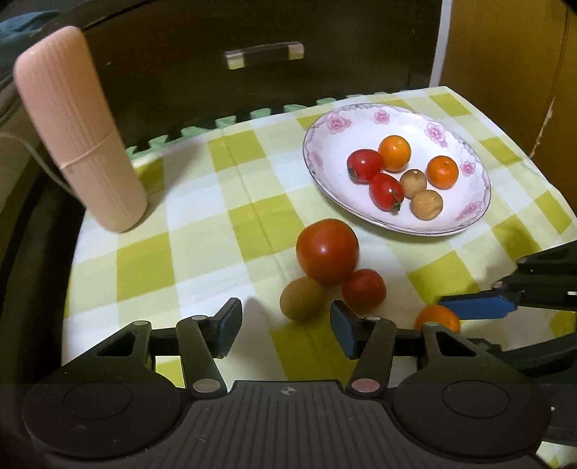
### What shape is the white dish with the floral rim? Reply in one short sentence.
The dish is oval.

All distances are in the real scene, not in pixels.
### Tell me how far it is between the spot at column 288, row 12 and the spot at column 316, row 72.
roughly 3.7in

### If I'm looking through this camera, how far away is the brown fruit @ column 302, row 298?
roughly 6.5in

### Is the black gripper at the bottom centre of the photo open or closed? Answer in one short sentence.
The gripper is open.

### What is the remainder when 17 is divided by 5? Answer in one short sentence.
The remainder is 2.

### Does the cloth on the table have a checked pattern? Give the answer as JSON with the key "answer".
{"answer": "yes"}

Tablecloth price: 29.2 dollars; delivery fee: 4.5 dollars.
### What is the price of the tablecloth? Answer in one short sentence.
The tablecloth costs 29.2 dollars.

### Could you tell me how far apart the brown fruit @ column 302, row 298 and the spot at column 172, row 311 really are?
roughly 3.8in

